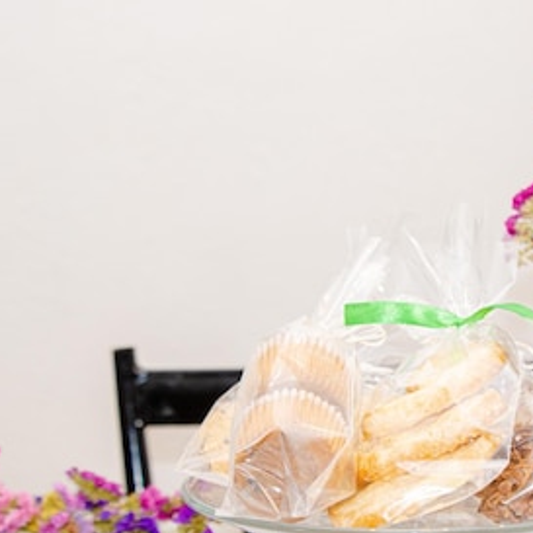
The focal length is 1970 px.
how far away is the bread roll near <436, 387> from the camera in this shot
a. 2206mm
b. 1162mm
b. 1162mm
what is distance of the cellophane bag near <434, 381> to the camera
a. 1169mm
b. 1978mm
a. 1169mm
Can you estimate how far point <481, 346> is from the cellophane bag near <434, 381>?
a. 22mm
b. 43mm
b. 43mm
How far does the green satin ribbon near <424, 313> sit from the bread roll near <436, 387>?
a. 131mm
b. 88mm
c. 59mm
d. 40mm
c. 59mm
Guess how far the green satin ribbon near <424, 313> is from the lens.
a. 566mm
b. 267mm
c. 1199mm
c. 1199mm
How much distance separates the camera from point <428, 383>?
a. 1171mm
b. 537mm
a. 1171mm
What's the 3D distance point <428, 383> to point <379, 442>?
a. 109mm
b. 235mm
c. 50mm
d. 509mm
c. 50mm
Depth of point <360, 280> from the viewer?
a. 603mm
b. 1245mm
b. 1245mm
